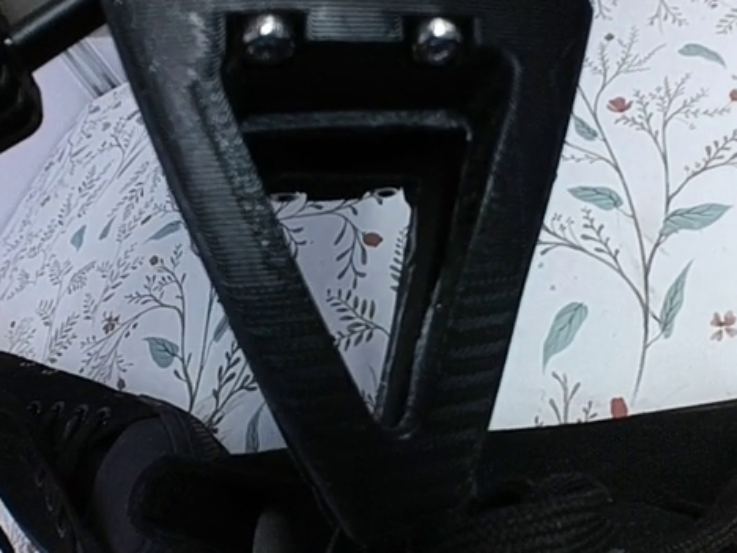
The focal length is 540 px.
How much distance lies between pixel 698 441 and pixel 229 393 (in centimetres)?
18.3

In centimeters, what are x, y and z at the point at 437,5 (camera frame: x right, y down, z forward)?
(0.8, -3.4, 6.1)

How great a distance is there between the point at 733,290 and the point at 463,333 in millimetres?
136

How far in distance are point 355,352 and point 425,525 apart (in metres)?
0.139

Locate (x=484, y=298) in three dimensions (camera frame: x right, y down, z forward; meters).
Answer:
(0.015, 0.003, 0.070)

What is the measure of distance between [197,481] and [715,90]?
253 millimetres

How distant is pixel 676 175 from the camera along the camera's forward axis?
0.186 m

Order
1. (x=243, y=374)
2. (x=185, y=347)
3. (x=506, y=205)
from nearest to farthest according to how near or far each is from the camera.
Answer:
1. (x=506, y=205)
2. (x=243, y=374)
3. (x=185, y=347)

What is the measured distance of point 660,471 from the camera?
0.096 metres

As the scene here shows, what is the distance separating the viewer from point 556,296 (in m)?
0.183

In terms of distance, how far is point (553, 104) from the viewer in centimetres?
6.7

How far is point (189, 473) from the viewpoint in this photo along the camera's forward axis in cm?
11.8

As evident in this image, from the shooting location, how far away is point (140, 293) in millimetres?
298

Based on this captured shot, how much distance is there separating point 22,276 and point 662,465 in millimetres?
471

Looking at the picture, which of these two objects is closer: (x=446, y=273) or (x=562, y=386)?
(x=446, y=273)

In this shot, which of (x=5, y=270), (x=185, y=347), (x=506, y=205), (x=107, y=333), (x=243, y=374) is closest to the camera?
(x=506, y=205)

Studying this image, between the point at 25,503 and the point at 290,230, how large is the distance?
0.607 feet

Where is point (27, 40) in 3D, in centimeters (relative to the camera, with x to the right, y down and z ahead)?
(-6.0, -3.9, 7.4)

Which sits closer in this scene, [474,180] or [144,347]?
[474,180]

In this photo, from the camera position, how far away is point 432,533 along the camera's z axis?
0.071m

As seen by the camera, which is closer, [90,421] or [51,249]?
[90,421]

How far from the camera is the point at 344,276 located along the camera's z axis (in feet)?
0.771

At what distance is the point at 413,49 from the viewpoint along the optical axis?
6.4 cm
